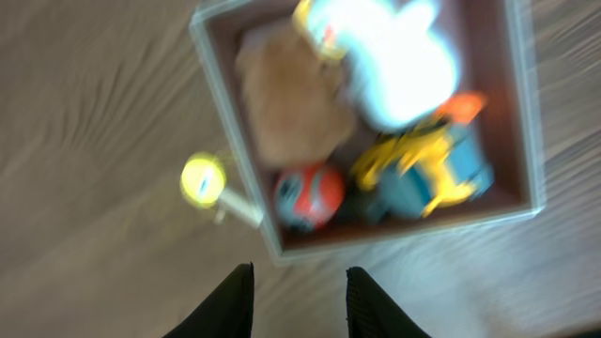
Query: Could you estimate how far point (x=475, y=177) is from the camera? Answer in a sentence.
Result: In camera coordinates, point (x=475, y=177) has a depth of 223 mm.
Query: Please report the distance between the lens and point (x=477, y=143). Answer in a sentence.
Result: Measured from the camera, point (x=477, y=143) is 279 mm away.
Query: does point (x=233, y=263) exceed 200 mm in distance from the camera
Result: yes
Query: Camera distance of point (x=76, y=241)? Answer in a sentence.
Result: From the viewpoint of this photo, point (x=76, y=241) is 394 mm away.
